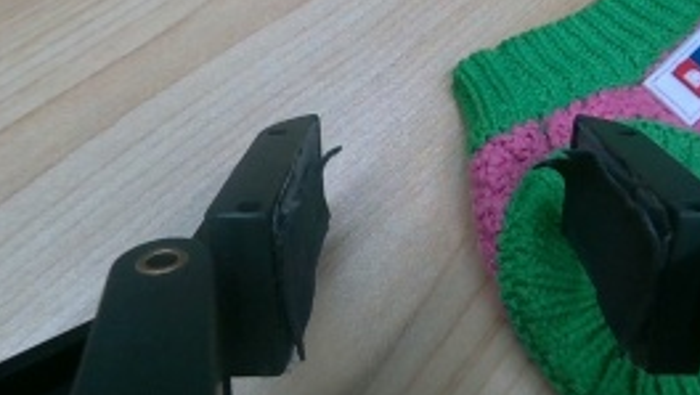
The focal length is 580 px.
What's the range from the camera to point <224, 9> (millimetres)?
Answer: Approximately 135 millimetres.
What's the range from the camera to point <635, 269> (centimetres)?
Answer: Approximately 7.5 centimetres.
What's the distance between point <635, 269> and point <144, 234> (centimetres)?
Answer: Approximately 8.6 centimetres.
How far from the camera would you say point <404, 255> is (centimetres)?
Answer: Approximately 11.2 centimetres.
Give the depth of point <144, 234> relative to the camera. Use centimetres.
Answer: Approximately 11.3 centimetres.
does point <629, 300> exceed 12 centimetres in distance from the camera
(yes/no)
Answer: No.
